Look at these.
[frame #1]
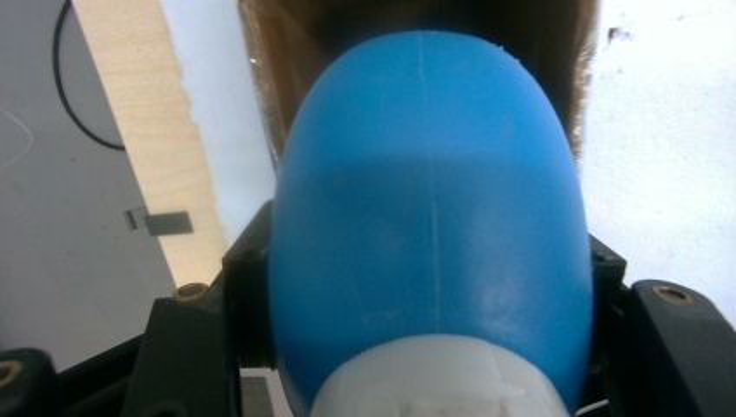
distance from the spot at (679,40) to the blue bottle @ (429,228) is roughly 0.283 m
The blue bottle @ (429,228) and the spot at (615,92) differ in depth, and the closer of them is the blue bottle @ (429,228).
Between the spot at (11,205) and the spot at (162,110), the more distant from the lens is the spot at (11,205).
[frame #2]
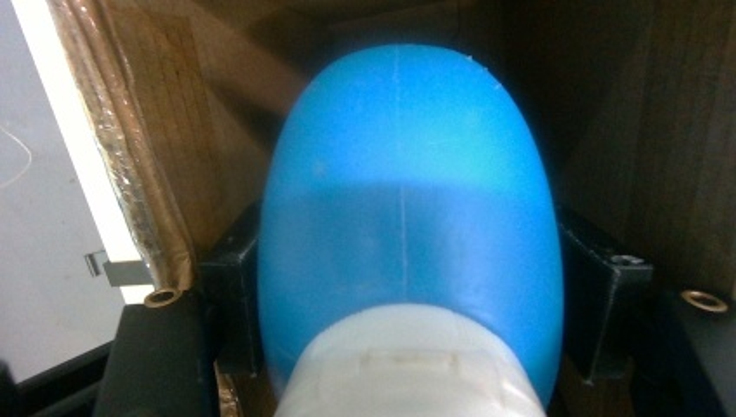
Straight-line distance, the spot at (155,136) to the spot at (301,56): 0.092 m.
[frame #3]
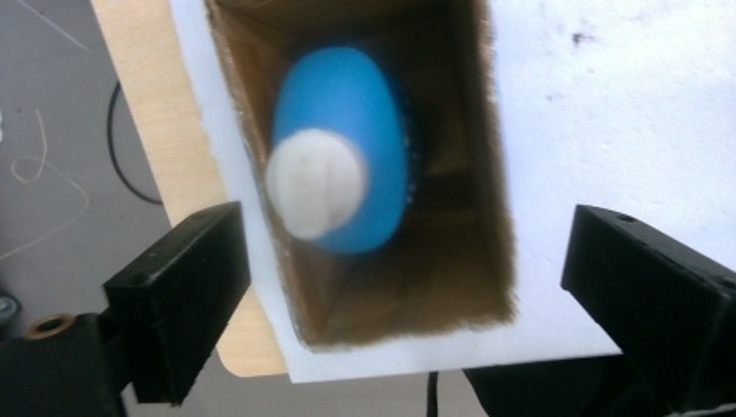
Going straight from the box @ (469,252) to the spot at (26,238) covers 1.569 m.
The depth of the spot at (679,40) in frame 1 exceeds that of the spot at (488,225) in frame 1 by 0.177 m.
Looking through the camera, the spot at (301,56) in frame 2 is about 0.147 m away.
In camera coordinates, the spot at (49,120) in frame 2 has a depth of 0.976 m.
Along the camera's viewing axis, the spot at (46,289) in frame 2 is 1.154 m out.
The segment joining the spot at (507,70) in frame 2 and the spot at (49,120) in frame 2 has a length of 1.210 m.
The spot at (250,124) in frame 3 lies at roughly 0.153 m from the camera.
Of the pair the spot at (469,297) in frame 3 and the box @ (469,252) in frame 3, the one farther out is the box @ (469,252) in frame 3.
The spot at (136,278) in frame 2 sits 0.295 m from the camera.
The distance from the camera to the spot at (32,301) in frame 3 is 1.306 m.
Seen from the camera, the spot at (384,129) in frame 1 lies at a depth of 0.069 m.
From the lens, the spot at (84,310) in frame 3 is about 1.278 m away.
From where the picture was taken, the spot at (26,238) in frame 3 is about 1.241 m away.
